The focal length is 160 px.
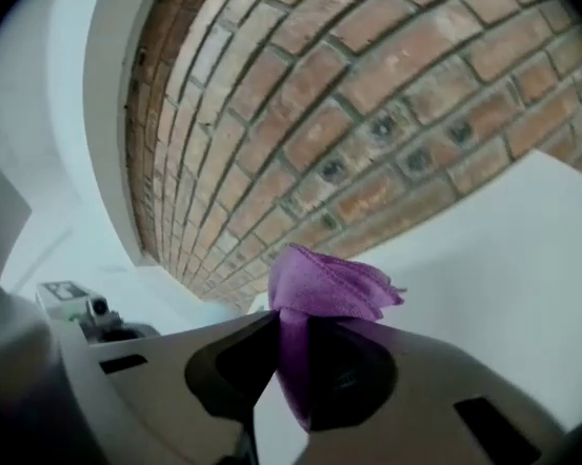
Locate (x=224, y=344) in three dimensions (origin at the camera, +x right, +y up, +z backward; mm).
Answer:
(-28, -48, -57)

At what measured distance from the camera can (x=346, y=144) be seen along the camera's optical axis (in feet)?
0.656

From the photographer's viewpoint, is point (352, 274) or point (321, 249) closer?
point (352, 274)

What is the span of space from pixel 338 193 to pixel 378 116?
126mm

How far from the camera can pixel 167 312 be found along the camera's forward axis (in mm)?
924

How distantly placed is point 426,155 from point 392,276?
18.2 cm

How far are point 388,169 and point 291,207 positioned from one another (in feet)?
0.583

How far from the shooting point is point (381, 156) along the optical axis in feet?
0.627

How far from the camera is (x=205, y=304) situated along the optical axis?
1.108 meters

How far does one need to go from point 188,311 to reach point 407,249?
4.497 feet

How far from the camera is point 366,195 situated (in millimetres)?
231

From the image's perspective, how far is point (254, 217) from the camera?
346mm

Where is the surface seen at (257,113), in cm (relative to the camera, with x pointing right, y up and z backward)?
(-5.3, 18.6, -21.1)

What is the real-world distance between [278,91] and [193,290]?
126.3 cm

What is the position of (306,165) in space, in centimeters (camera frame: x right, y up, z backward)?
(2.5, 10.6, -23.9)

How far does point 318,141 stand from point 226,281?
624 millimetres

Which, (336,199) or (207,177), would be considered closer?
(336,199)

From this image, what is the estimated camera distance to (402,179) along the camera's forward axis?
7.73 inches

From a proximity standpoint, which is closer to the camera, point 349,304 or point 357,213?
point 349,304

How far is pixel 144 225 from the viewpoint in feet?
2.224

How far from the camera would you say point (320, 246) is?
32.8cm

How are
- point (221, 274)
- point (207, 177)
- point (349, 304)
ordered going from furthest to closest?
1. point (221, 274)
2. point (207, 177)
3. point (349, 304)

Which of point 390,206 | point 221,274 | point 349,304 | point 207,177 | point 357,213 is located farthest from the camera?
point 221,274
